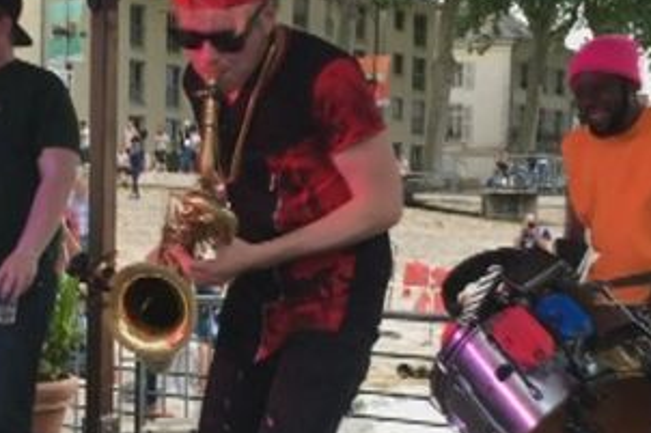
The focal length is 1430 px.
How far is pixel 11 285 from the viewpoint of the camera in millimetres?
4206

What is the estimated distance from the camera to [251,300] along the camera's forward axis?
314cm

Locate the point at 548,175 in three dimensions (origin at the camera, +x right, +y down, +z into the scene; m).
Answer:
(7.25, -1.32, 47.08)

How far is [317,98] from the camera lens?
3.00 metres

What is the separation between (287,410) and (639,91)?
2.11 meters

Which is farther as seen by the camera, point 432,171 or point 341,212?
point 432,171

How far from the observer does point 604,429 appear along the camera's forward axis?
4.21m

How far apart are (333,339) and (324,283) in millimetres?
120

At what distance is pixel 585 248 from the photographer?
4.73m

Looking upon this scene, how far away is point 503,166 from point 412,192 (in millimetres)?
5450

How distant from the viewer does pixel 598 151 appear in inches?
185

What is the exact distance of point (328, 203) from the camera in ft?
9.92

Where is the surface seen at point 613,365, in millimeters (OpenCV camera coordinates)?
(787, 408, 3937)

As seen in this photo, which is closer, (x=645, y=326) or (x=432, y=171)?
(x=645, y=326)

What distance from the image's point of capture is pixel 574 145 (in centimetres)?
481

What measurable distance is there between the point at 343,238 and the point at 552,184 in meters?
44.3

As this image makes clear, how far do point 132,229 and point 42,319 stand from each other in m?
21.0

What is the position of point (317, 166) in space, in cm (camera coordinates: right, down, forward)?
(-2, -10, 302)

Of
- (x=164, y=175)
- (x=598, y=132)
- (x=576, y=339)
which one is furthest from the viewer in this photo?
(x=164, y=175)

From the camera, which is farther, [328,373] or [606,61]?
[606,61]

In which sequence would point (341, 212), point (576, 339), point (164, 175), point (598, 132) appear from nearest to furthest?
point (341, 212), point (576, 339), point (598, 132), point (164, 175)

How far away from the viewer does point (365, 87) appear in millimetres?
3077

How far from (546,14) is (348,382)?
39.8 meters
